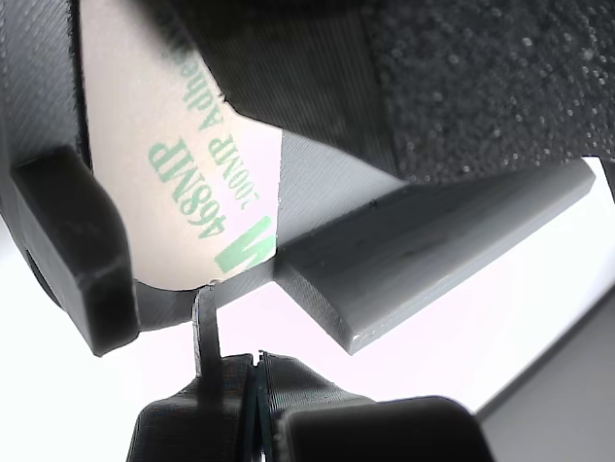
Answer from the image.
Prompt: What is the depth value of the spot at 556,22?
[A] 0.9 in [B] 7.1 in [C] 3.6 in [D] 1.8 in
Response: D

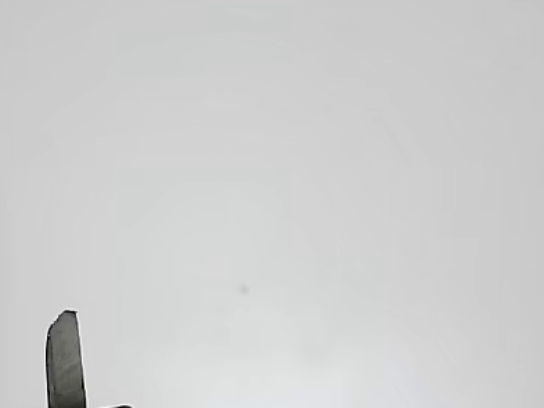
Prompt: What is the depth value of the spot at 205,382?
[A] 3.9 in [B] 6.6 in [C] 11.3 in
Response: C

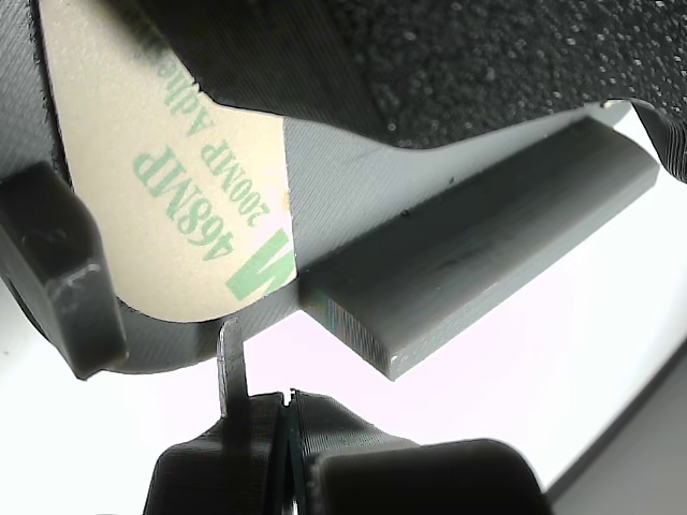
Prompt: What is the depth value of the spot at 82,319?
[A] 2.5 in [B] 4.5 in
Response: A

